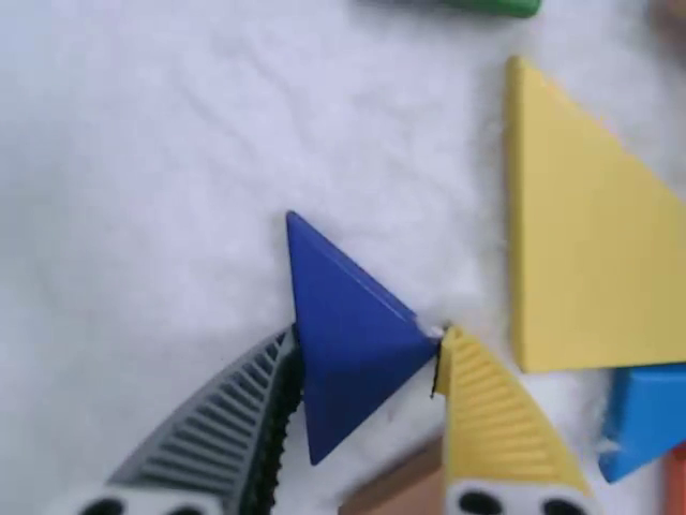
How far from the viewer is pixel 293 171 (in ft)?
0.36

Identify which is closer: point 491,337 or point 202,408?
point 202,408

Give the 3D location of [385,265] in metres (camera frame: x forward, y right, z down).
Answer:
(0.115, 0.010, 0.002)

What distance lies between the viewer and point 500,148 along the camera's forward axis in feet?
0.34

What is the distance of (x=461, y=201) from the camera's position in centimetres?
10.9

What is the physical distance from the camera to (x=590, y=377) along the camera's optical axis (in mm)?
121

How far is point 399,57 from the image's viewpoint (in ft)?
0.33

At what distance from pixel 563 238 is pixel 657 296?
25 millimetres

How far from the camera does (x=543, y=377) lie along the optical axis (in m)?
0.12

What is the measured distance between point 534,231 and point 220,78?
73mm

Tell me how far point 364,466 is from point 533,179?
89 millimetres

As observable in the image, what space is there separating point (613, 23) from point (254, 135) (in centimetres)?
7.6

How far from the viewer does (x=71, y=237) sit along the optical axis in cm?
11.7

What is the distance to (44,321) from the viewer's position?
0.13 meters

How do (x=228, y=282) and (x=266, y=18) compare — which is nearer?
(x=266, y=18)

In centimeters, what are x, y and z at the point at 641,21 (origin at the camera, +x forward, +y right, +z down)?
(9.4, 5.8, -4.6)

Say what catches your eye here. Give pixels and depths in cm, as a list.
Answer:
- dark blue triangle [348,348]: 11.3 cm
- large yellow triangle [579,237]: 10.0 cm
